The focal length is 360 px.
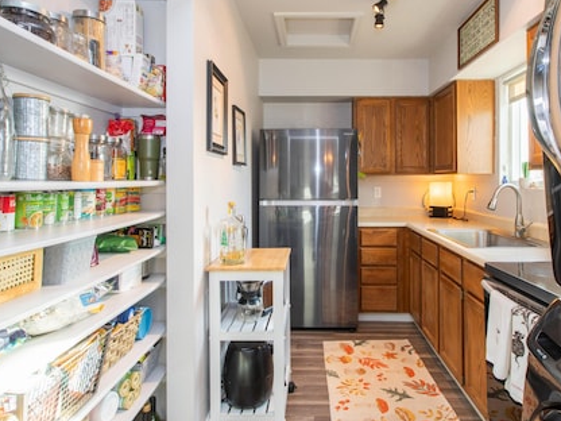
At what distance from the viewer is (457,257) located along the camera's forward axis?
2.06 metres

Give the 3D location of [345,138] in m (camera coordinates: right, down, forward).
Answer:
(0.57, -0.62, 3.03)

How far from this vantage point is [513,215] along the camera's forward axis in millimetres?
2459

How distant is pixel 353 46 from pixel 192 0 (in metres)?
1.86

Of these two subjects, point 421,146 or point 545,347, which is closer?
point 545,347

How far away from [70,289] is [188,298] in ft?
1.95

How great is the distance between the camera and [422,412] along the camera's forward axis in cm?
205

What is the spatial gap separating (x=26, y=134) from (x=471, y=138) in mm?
2826

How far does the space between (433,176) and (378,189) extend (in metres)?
0.57

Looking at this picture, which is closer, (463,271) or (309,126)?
(463,271)

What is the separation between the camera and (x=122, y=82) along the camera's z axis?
1.33m

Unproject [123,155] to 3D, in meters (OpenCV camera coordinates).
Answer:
(-0.66, -0.24, 1.57)

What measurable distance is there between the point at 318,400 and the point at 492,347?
1247mm

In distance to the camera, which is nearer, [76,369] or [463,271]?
[76,369]

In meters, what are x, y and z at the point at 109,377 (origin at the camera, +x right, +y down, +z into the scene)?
(-0.60, 0.59, 1.41)

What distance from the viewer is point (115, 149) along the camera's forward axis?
1.50 m

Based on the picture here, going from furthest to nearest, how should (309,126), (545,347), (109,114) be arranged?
(309,126) → (109,114) → (545,347)

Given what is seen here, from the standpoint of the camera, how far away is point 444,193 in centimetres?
352

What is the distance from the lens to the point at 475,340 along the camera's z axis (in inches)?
73.2

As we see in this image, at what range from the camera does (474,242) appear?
262cm

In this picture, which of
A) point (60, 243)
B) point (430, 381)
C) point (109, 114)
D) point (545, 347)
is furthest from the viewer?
point (430, 381)

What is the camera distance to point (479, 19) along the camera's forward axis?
7.22ft

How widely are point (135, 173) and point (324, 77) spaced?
2.34 m
